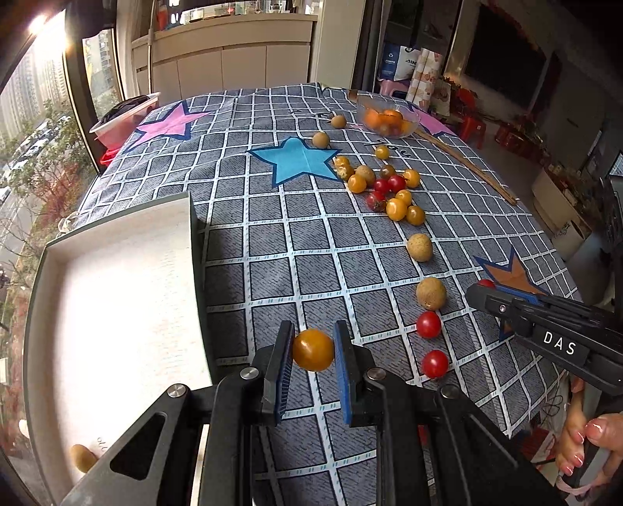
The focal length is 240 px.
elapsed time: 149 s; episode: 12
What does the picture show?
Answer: A black gripper holds a small orange-yellow fruit over a table with a checked cloth, where more small fruits, star shapes and a white tray lie.
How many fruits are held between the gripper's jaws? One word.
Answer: One
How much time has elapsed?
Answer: The elapsed time is 149 s.
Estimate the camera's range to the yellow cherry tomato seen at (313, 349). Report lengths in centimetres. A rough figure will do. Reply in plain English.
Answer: About 11 cm from the camera.
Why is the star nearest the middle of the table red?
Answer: It isn't red; it's blue.
